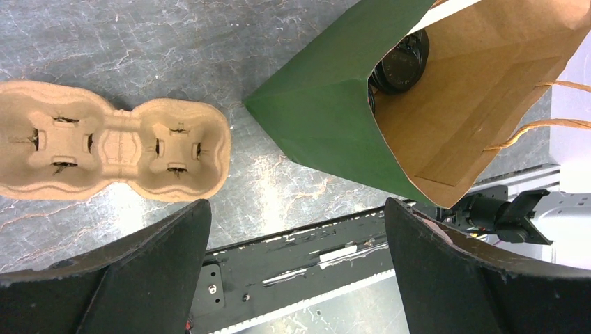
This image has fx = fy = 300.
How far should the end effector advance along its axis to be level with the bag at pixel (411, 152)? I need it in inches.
~4.2 inches

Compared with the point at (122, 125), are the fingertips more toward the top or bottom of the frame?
bottom

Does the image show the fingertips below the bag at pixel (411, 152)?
yes

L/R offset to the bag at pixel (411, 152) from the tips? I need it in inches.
right: 4.2 inches

